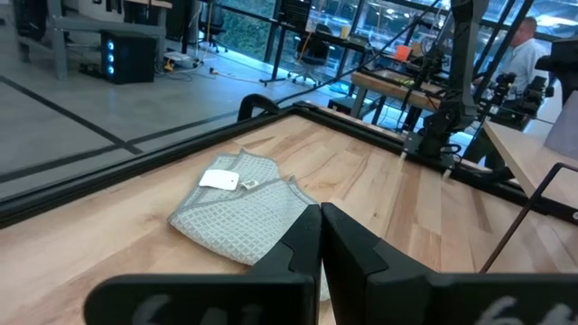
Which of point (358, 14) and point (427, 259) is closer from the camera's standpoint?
point (427, 259)

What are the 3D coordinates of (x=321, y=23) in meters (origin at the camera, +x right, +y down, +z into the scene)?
(0.430, -2.079, 4.268)

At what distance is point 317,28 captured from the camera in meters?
4.315

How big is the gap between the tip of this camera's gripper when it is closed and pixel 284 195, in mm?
300

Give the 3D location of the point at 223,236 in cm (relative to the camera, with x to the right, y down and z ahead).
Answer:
(-7.1, 7.3, 30.4)

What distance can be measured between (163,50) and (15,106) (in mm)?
1905

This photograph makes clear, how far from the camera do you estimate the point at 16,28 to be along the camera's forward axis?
115.56 inches

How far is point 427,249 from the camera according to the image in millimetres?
411

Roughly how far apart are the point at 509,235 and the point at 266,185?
29.5 centimetres

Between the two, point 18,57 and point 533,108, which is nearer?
point 533,108

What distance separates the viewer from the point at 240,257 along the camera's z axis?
292 millimetres

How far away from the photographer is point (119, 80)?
3.268 m

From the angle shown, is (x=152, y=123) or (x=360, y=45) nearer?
(x=152, y=123)

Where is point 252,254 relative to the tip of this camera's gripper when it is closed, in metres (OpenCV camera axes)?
(-0.049, 0.069, 0.181)

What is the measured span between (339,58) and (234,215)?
4.724 m

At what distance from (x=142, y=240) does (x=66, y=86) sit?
3357 mm

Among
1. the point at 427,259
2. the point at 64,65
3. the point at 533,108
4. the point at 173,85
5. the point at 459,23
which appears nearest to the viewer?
the point at 427,259

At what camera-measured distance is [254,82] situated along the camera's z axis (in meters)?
4.758

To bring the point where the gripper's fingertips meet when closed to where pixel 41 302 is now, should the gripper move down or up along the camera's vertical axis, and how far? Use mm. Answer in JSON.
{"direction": "down", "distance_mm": 86}

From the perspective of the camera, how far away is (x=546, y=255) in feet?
1.588

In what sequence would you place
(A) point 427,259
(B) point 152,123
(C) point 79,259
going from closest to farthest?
(C) point 79,259 → (A) point 427,259 → (B) point 152,123

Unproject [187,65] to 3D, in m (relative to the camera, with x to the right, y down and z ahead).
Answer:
(-1.599, -1.539, 4.468)

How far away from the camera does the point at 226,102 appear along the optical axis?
3610mm

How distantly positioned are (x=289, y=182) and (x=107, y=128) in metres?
2.369

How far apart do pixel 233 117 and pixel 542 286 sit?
129.25 inches

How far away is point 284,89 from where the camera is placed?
474.7cm

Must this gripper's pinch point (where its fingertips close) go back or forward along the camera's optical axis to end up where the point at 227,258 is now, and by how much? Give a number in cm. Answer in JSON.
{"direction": "forward", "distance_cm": 19.6}
